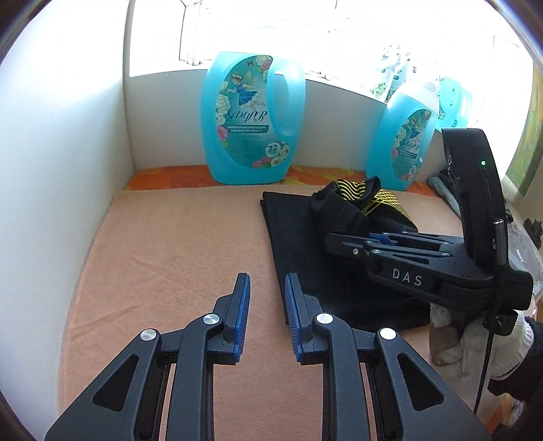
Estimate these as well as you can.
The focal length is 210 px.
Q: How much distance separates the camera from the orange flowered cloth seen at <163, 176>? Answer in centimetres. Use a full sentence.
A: The distance from the camera to the orange flowered cloth seen at <163, 176> is 35.5cm.
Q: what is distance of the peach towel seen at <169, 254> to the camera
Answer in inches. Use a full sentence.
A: From the viewpoint of this photo, the peach towel seen at <169, 254> is 8.8in away.
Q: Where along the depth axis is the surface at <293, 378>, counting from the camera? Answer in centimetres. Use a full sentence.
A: From where the picture was taken, the surface at <293, 378> is about 14.6cm away.
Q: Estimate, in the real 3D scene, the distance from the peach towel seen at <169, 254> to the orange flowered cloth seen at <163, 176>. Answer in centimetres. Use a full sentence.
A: Between the peach towel seen at <169, 254> and the orange flowered cloth seen at <163, 176>, the distance is 20.1cm.
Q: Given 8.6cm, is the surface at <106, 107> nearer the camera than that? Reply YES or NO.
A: NO.
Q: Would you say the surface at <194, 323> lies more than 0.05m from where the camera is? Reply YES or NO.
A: YES.
